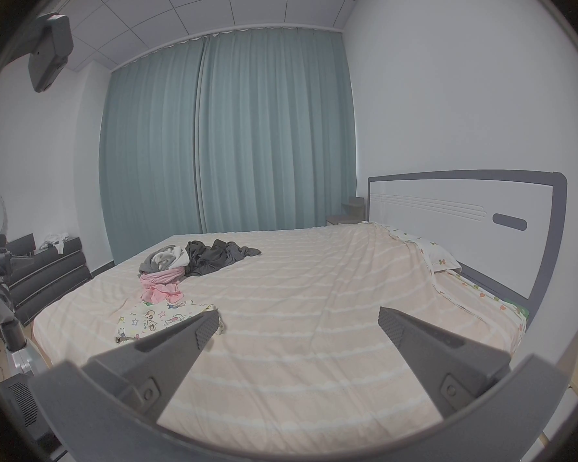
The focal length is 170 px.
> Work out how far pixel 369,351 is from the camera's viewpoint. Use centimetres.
Approximately 31.4 centimetres
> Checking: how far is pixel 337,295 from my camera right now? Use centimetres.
Approximately 54.0 centimetres
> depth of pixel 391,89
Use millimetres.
Approximately 905 millimetres
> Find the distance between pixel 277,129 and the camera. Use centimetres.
Approximately 157.1 centimetres
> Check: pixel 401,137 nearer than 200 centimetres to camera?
Yes
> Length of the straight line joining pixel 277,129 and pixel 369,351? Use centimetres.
Approximately 185.0 centimetres
